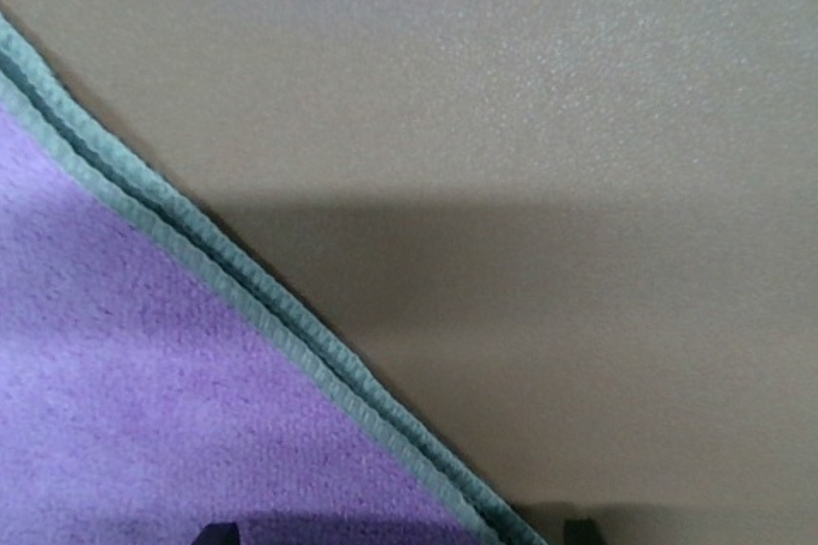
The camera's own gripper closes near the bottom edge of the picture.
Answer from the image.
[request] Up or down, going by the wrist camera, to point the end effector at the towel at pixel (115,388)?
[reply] up
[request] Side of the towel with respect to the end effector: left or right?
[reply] left
